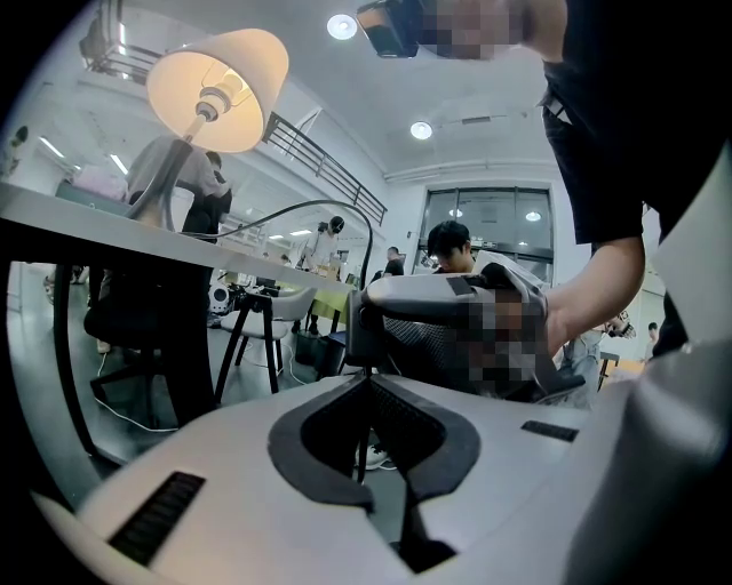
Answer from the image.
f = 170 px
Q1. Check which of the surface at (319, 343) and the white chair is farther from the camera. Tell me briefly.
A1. I think the surface at (319, 343).

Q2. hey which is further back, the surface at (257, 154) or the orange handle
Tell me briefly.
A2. I can't see the orange handle here.

